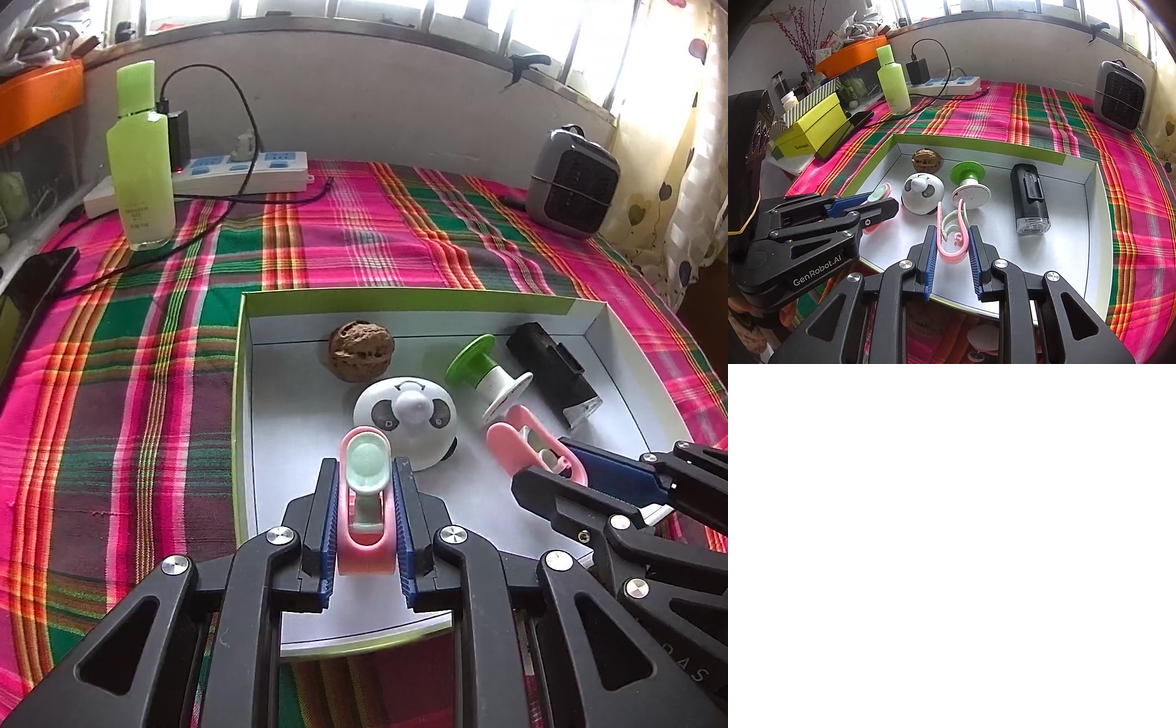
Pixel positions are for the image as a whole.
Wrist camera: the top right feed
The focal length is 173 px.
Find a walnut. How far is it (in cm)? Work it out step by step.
Position in the image: (926, 161)
Edge pixels: (911, 159), (941, 162)
Size in pixels = sqrt((941 - 911)^2 + (162 - 159)^2) = 30 px
Real size: about 3.2 cm
Distance = focal length * real size / size in pixels = 173 * 3.2 / 30 = 18.5 cm
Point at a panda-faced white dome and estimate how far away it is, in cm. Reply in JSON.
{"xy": [923, 193], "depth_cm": 15.6}
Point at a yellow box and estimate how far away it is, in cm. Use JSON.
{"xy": [812, 131], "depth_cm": 29.5}
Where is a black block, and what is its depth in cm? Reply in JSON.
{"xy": [1029, 201], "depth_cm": 12.8}
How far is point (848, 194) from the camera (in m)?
0.157
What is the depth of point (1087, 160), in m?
0.128
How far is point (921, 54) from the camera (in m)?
0.450
